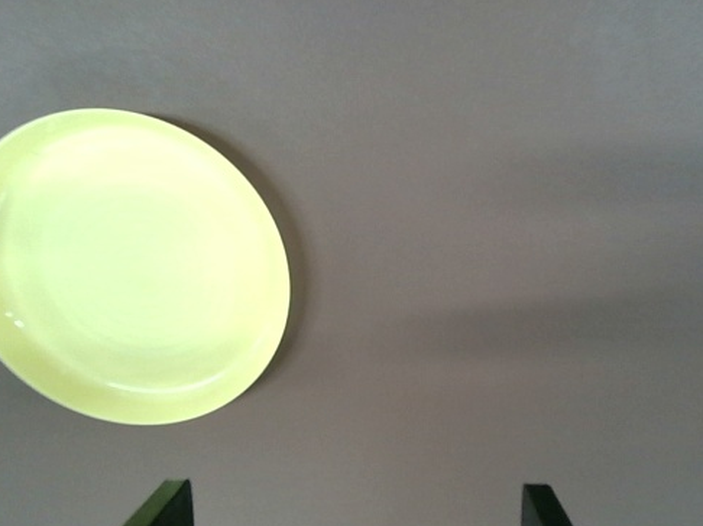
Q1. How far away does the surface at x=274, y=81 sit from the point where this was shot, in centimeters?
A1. 30.6

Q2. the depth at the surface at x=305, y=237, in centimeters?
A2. 32.8

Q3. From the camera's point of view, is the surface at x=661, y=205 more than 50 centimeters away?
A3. no

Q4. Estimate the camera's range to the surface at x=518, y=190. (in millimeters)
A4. 312

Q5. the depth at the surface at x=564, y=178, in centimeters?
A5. 30.9

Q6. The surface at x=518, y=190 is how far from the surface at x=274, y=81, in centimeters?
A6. 14.6

